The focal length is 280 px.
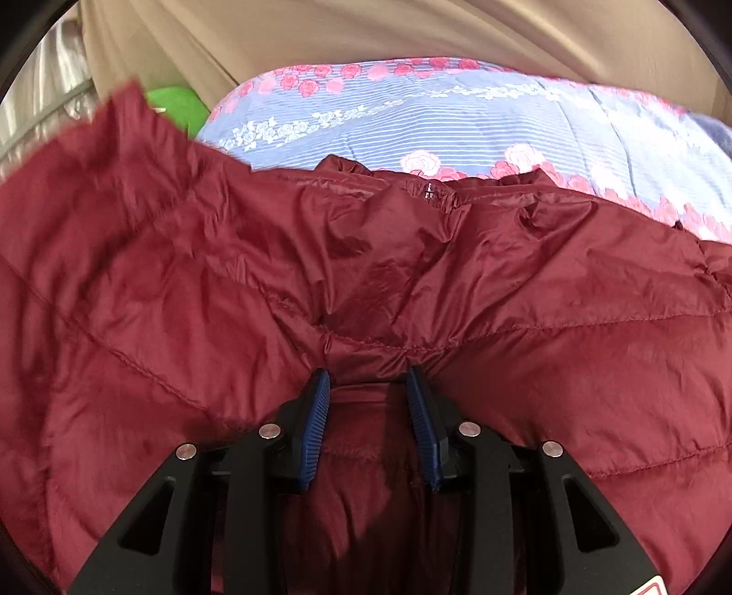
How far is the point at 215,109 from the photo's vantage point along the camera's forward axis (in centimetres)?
39.1

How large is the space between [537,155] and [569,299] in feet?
0.641

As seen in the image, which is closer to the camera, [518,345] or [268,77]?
[518,345]

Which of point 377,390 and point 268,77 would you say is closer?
point 377,390

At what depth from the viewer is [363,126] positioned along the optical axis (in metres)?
0.309

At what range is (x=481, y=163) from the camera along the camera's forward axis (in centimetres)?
23.7

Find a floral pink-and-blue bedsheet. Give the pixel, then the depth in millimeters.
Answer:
(458,119), 254 millimeters

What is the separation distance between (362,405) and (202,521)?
0.266ft

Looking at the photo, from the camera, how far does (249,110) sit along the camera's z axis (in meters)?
0.367

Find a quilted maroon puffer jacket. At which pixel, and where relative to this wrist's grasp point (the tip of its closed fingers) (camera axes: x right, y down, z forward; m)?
(366, 284), offset (-0.002, -0.048, 0.006)

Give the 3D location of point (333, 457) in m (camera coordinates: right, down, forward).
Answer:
(-0.013, 0.056, 0.095)

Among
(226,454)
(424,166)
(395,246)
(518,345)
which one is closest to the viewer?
(226,454)

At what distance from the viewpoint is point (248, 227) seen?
0.475ft

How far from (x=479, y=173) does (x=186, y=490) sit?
0.298 meters

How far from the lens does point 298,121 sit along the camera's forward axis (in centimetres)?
36.8

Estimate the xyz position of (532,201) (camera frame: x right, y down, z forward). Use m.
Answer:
(0.096, -0.062, 0.135)

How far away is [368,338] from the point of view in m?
0.130

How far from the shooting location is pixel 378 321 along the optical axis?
0.420 ft

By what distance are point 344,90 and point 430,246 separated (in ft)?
1.333
